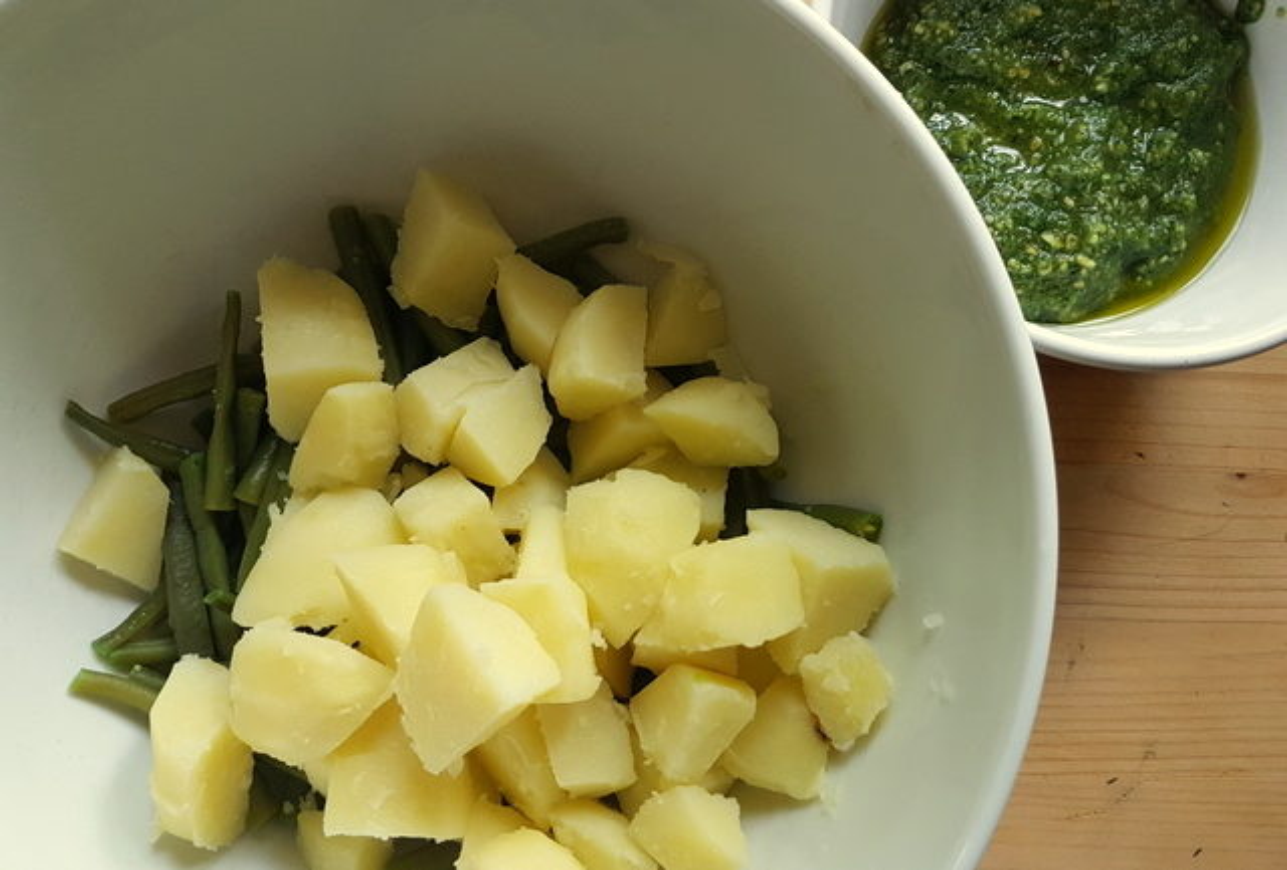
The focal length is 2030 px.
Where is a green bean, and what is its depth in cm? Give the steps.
Pixel: (224, 412)
Opposite edges: (218, 509), (232, 290)
Span in the image = sqrt((232 - 218)^2 + (509 - 290)^2) = 219 px
Physical span: about 4.7 cm
Depth = focal length * physical span / span in the image = 2030 * 4.7 / 219 = 43.6 cm
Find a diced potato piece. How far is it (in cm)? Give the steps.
Pixel: (198, 758)
Opposite edges: (190, 656), (206, 846)
Span in the image = sqrt((206 - 190)^2 + (846 - 656)^2) = 191 px
Physical span: about 3.9 cm
Depth = focal length * physical span / span in the image = 2030 * 3.9 / 191 = 41.5 cm
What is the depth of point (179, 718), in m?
0.414
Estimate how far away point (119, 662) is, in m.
0.432
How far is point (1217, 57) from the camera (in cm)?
49.6
